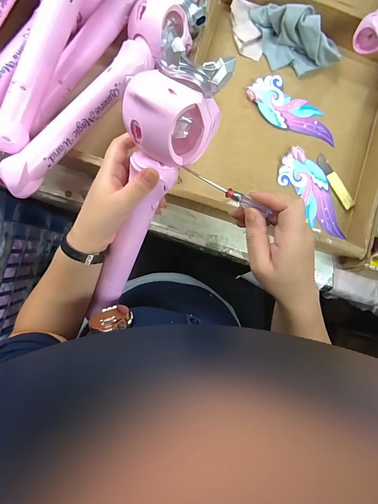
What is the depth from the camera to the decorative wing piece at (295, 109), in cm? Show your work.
Edges: (255, 80), (333, 146)
Actual size across the view: about 17.6 cm
Size in pixels = sqrt((333 - 255)^2 + (146 - 80)^2) = 102 px
Focal length: about 280 px
Depth = focal length * actual size / size in pixels = 280 * 17.6 / 102 = 48.3 cm
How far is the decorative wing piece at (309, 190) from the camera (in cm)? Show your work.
Edges: (282, 157), (345, 239)
Actual size across the view: about 17.6 cm
Size in pixels = sqrt((345 - 282)^2 + (239 - 157)^2) = 103 px
Depth = focal length * actual size / size in pixels = 280 * 17.6 / 103 = 47.8 cm
